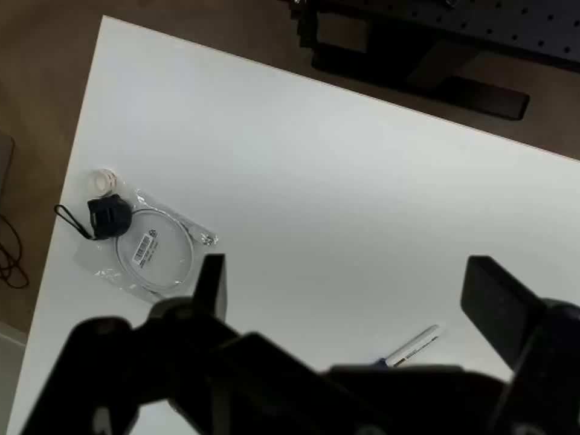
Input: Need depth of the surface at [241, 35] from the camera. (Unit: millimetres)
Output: 1506
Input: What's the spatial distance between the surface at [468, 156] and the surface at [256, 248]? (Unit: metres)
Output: 0.323
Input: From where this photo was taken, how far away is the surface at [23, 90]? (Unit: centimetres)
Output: 166.5
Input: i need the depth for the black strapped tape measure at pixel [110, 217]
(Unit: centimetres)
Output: 63.7
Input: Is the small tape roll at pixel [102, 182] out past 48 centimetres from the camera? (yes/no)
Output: yes
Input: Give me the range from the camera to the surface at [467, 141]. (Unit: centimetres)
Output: 61.3
